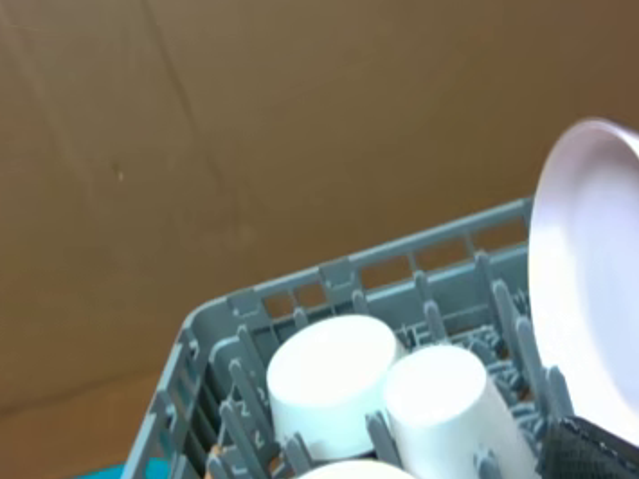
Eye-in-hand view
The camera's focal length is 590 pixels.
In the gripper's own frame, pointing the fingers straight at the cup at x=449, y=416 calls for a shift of 9.1 cm to the right and 13.5 cm down.
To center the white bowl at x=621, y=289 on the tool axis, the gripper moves 20.6 cm to the right and 10.0 cm down.
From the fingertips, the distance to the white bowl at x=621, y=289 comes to 32.1 cm.
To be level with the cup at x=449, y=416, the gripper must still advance 15.7 cm.
